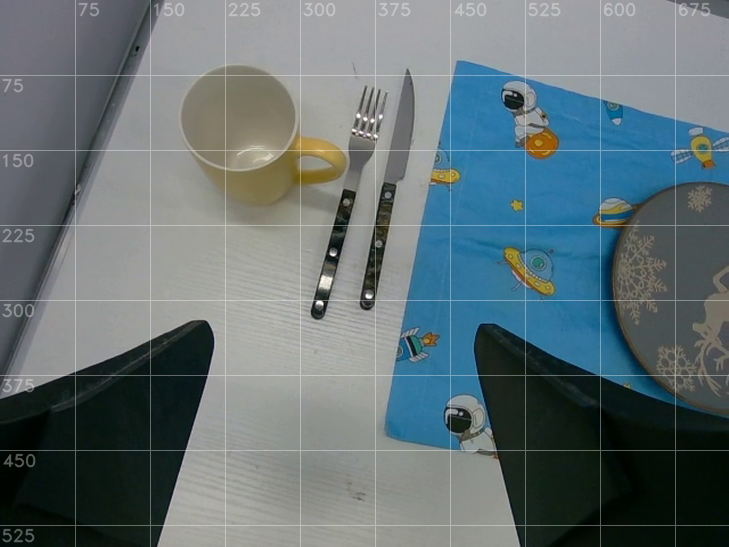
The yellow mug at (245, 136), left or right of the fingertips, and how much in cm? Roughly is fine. 9 cm to the left.
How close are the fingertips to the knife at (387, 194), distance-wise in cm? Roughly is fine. 27 cm.
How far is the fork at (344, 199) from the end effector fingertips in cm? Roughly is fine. 26 cm.
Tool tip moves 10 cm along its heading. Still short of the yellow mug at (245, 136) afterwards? Yes.
